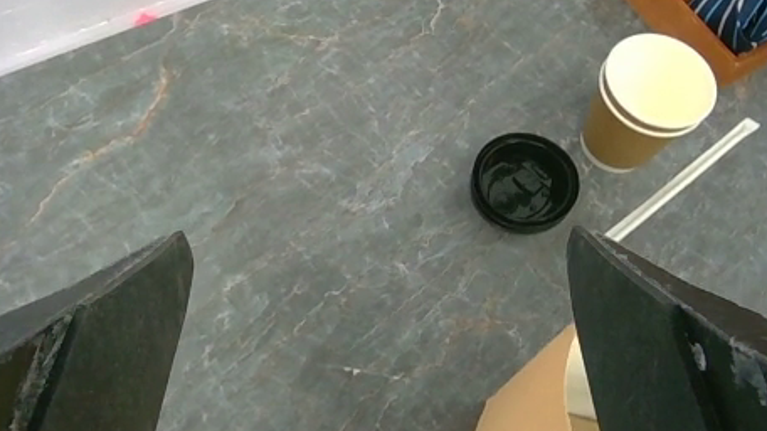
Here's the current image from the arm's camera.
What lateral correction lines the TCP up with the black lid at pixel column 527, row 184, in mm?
125mm to the right, approximately.
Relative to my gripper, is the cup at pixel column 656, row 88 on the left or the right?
Hmm, right.
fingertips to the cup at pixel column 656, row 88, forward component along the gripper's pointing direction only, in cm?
29.4cm along the approach axis.
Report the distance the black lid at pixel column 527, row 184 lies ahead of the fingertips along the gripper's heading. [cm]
It's 27.0cm.
